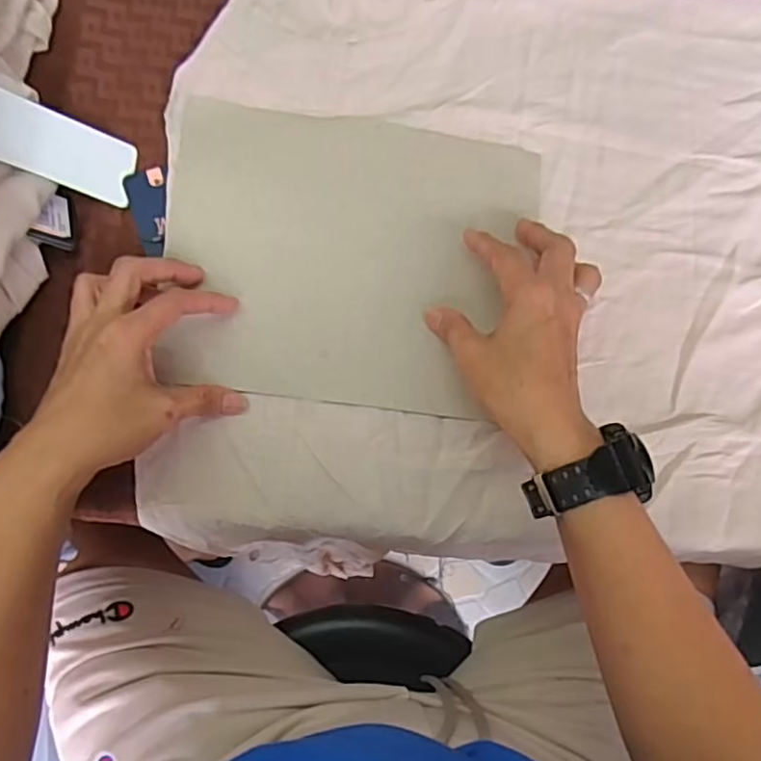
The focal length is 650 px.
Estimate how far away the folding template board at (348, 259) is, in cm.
44.9
